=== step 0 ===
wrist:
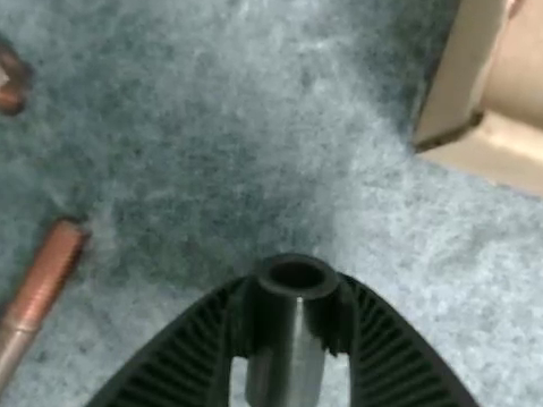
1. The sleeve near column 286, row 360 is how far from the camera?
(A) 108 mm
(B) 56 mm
(A)
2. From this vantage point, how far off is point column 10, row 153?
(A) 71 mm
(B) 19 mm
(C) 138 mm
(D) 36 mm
(C)
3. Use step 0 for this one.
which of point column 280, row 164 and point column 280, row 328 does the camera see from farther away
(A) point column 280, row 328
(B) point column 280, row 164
(B)
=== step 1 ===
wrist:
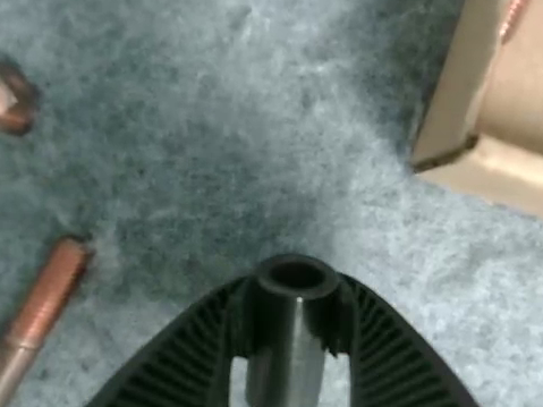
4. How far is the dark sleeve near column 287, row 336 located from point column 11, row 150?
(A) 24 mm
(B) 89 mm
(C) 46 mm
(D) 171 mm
(B)
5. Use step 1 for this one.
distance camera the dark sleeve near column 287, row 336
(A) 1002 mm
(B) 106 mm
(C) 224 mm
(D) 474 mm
(B)
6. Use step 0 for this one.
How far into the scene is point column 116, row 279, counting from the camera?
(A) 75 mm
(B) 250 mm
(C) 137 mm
(C)
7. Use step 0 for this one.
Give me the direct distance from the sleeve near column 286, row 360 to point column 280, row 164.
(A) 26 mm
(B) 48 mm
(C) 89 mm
(B)
